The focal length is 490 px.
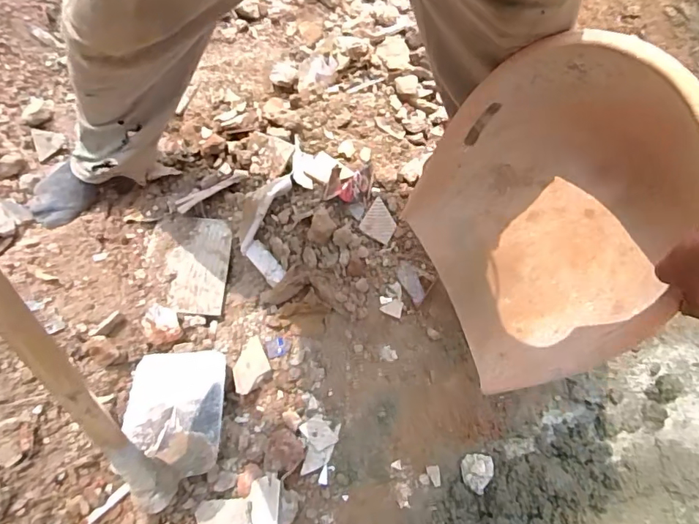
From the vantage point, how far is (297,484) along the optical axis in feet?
2.770

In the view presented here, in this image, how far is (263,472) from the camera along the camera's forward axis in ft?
2.731

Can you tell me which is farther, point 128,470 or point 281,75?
point 281,75

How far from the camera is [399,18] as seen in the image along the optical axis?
1.075 m

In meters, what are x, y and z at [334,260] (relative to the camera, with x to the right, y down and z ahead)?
(-0.028, -0.004, 0.921)

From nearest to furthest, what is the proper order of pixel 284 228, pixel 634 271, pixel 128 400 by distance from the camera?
pixel 634 271
pixel 128 400
pixel 284 228

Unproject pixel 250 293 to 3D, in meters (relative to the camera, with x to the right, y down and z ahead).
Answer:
(-0.194, 0.062, 0.958)

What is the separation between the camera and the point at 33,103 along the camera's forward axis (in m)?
0.977

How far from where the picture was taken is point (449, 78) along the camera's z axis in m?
0.769

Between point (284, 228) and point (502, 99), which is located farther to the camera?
point (284, 228)

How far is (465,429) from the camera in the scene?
34.65 inches

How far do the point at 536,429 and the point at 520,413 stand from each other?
39mm

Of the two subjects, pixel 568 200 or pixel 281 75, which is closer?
pixel 568 200

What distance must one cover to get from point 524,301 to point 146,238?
28.02 inches

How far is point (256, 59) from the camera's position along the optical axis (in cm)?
106.8

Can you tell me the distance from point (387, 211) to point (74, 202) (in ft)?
1.997

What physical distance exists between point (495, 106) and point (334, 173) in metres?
0.318

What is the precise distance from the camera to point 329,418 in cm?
87.2

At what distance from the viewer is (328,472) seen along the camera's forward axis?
847 millimetres

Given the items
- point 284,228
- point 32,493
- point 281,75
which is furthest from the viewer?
point 281,75

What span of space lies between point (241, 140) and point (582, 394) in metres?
0.813

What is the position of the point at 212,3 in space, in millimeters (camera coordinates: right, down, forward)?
(-162, -306, 579)

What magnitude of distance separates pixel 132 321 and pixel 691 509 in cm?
100.7
